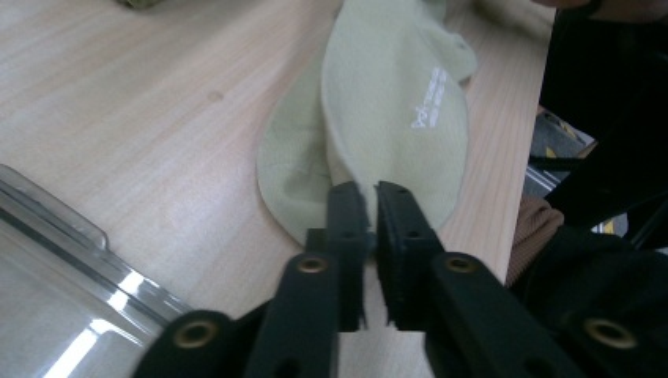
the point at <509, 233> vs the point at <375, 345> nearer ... The point at <375, 345>
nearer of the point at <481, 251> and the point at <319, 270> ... The point at <319, 270>
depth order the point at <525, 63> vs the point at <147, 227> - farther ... The point at <525, 63>
